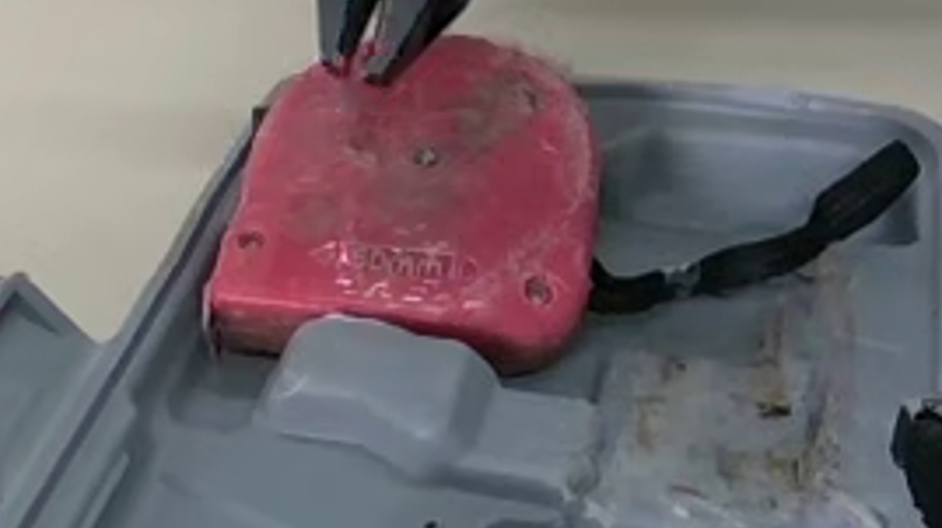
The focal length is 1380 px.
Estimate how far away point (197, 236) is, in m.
0.242
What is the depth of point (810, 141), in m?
0.234
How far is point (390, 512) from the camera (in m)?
0.199
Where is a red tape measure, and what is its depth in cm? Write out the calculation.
Location: (404, 211)
Edges: (243, 185), (600, 210)
Size in pixels = √((600 - 243)² + (210 - 185)²) = 358 px
Physical size ≈ 6.1 cm
Depth = focal length × physical size / size in pixels = 1380 × 6.1 / 358 = 23.5 cm
